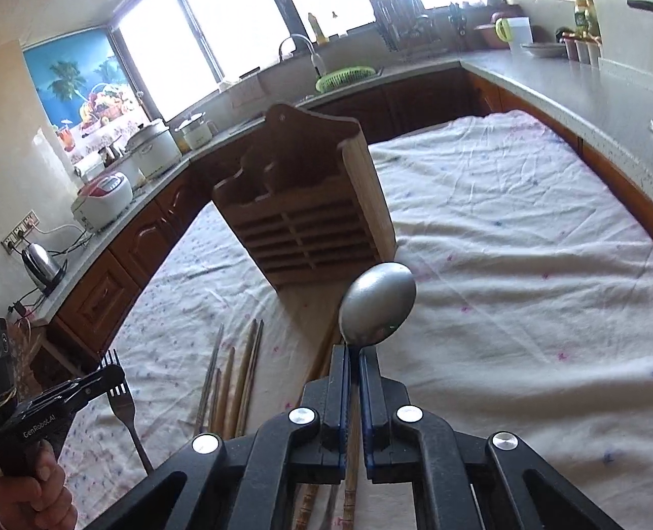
Question: Which of these is closer to the viewer: point <256, 246> or the metal spoon near <377, 305>?
[A] point <256, 246> [B] the metal spoon near <377, 305>
Answer: B

Question: Which one is less deep in the scene, point <446, 72> or the fork near <121, 394>?
[A] point <446, 72> [B] the fork near <121, 394>
Answer: B

Question: I'd like the distance from the camera to point <481, 352>.
[A] 20 cm [B] 33 cm [C] 56 cm
Answer: A

Question: Depth of point <265, 81> from the viewer?
[A] 165 cm [B] 89 cm
Answer: A

Question: What distance is point <408, 529> from the camera at?
[A] 13 cm [B] 22 cm
Answer: A

Question: Point <555, 135> and point <143, 203>: which one is nearer to the camera?
[A] point <143, 203> [B] point <555, 135>
Answer: B

